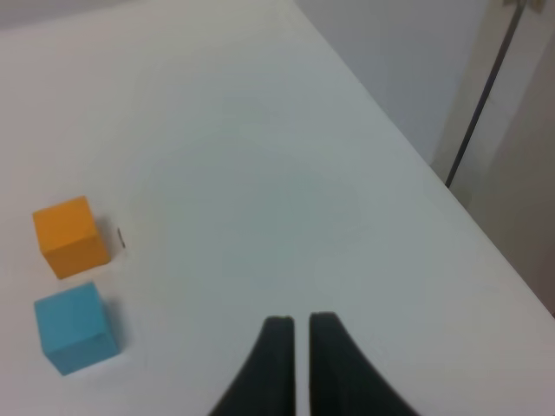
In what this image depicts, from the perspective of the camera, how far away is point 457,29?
16.05 inches

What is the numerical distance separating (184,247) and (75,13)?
0.40m

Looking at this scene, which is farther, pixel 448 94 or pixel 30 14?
pixel 30 14

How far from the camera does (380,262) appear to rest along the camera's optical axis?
0.41m

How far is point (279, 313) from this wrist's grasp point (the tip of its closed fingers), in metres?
0.27

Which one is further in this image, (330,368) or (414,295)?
(414,295)

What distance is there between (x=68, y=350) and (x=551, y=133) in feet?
1.17

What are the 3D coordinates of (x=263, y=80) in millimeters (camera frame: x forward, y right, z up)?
(559, -13, 140)

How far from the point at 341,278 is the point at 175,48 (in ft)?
1.15

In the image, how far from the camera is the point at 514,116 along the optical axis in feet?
1.29

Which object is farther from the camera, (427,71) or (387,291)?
(427,71)

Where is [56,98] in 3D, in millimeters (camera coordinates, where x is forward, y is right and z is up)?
(548, -227, 117)

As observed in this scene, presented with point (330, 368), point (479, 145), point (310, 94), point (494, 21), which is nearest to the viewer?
point (330, 368)

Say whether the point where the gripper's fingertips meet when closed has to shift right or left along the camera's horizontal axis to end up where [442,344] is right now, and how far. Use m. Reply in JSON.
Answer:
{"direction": "right", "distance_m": 0.111}

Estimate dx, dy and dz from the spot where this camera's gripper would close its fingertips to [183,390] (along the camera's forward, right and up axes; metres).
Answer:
(0.228, -0.066, -0.088)

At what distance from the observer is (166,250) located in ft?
1.38

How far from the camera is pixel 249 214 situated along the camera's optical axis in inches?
17.39

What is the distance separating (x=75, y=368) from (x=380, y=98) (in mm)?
381

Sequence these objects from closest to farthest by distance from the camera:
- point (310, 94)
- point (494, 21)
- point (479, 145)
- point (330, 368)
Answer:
1. point (330, 368)
2. point (494, 21)
3. point (479, 145)
4. point (310, 94)

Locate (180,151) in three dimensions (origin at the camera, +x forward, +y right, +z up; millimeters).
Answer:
(493, -89, 57)

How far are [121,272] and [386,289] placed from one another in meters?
0.20

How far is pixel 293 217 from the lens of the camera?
0.44 metres

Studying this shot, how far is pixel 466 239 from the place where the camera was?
41.9 centimetres

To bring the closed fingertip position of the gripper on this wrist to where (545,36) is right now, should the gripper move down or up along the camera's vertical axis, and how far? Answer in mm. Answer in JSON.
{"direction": "up", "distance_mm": 145}

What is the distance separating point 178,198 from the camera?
456mm

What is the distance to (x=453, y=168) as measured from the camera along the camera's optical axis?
0.48 meters

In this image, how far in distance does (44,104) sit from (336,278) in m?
0.36
